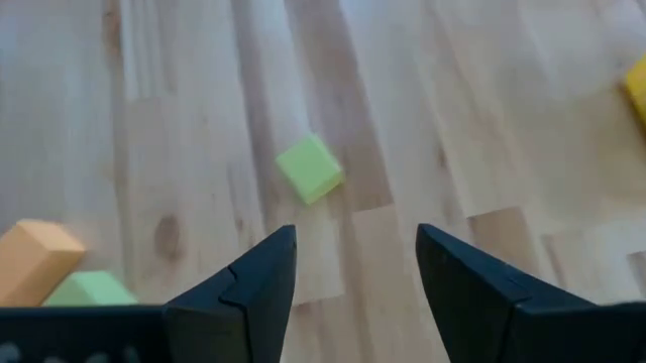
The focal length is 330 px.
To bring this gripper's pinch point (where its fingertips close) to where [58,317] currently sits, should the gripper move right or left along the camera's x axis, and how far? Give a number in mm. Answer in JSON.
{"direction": "left", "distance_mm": 41}

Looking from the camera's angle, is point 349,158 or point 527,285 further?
point 349,158

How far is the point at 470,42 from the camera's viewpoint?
0.25 meters

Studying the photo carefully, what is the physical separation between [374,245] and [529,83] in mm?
167

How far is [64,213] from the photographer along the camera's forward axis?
0.23m

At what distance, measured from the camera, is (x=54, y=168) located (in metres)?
0.23

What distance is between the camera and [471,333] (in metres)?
0.07

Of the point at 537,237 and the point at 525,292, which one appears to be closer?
the point at 525,292

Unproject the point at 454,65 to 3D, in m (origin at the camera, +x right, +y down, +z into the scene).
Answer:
(0.094, -0.089, 0.246)

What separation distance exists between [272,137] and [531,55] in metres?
0.20

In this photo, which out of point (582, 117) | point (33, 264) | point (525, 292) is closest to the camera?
point (525, 292)

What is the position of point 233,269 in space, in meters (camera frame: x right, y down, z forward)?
(-0.022, 0.020, 0.074)

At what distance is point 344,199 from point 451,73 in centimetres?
12.5

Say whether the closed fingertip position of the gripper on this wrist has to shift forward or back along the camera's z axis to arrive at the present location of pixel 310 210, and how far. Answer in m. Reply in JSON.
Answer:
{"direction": "forward", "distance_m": 0.112}

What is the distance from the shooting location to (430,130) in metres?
0.23

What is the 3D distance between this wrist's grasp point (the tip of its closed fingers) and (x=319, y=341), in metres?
0.12

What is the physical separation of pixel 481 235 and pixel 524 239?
2.7 cm

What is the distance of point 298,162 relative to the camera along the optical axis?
0.20m

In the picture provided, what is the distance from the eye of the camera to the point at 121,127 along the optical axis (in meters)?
0.24

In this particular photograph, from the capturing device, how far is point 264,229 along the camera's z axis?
0.22 meters

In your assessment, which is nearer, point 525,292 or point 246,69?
point 525,292

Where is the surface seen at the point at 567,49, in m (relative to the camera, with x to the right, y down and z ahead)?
(0.181, -0.101, 0.246)

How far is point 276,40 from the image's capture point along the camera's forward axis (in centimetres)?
25.6

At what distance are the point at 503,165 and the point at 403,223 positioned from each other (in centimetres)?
8.1

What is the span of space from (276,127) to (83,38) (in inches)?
7.07

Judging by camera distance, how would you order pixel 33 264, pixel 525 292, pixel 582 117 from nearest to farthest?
pixel 525 292
pixel 33 264
pixel 582 117

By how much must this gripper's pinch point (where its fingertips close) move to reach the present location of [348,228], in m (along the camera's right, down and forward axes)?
(0.002, 0.011, 0.108)
